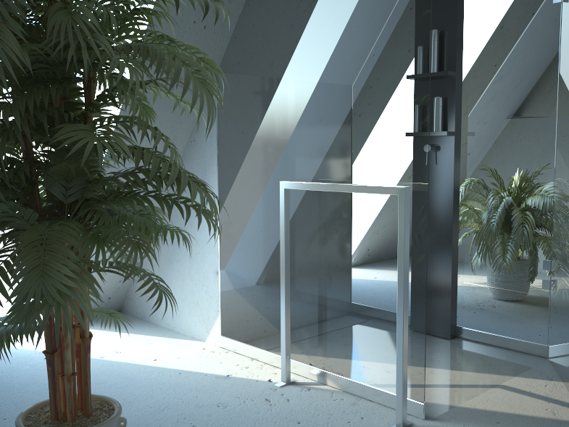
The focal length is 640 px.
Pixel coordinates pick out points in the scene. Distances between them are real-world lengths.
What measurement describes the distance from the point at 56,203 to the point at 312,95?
1281 mm

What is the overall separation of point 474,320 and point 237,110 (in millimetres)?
1610

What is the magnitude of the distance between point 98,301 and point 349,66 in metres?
2.17

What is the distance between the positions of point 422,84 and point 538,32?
3.45 feet

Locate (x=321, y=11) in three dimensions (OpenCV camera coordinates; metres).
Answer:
(0.15, -0.81, 2.58)

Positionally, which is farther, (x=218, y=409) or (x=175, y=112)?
(x=175, y=112)

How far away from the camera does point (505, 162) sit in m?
3.13

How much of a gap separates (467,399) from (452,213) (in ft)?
3.46

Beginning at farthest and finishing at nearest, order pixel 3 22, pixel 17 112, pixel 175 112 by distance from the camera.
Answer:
pixel 175 112, pixel 17 112, pixel 3 22

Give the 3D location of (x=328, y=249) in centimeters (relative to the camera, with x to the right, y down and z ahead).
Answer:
(18, 15, 265)

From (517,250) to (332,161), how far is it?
1.14 meters

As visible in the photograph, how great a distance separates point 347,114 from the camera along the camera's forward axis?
252 centimetres

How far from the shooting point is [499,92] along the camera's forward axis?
3.13 metres

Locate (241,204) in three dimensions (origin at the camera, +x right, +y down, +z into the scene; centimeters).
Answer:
(-21, -4, 304)

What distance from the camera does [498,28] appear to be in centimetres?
311

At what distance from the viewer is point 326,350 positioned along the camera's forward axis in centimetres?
270

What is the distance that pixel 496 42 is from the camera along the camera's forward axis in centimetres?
312

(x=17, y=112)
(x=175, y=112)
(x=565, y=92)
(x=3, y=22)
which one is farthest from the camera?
(x=175, y=112)

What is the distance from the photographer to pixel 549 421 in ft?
7.66

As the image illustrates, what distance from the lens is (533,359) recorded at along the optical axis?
9.94ft

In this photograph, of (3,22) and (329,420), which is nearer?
(3,22)

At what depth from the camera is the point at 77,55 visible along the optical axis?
1.46 m
